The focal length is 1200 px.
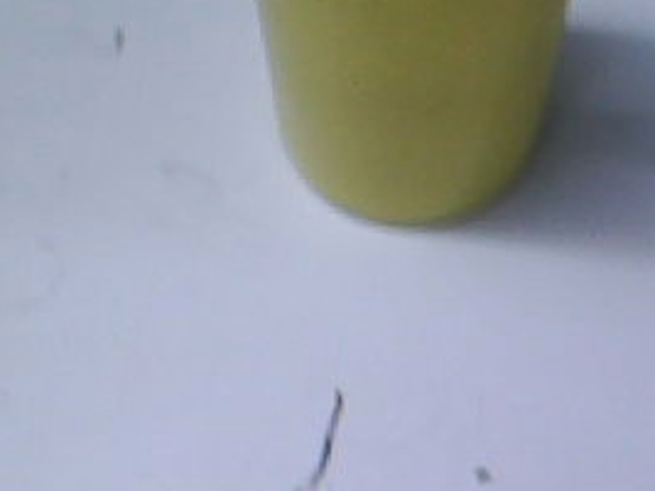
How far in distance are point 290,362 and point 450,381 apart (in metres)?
0.036

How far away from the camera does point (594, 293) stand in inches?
10.85

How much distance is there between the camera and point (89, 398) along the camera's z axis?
0.886ft

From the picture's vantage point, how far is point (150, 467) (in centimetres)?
26.3

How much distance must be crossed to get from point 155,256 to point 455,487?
0.087 metres

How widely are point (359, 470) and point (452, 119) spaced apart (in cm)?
7.9

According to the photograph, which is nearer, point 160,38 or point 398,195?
point 398,195

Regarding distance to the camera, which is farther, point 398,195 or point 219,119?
point 219,119

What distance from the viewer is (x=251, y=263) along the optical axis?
0.924 ft

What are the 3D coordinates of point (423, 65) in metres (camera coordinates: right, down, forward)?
(0.017, -0.033, 0.220)

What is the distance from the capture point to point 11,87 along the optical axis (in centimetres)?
30.3

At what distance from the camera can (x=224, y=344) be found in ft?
0.898

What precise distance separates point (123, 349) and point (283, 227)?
45mm

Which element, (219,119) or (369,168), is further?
(219,119)

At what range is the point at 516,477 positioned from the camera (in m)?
0.259

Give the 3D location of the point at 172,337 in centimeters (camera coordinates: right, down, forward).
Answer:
(-3.4, 2.1, 27.5)

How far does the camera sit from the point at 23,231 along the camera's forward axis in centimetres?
28.7

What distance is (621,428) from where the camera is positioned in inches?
10.31

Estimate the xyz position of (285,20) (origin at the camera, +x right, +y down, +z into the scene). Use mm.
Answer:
(-7, -41, 225)

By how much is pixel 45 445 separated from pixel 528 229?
0.118 meters
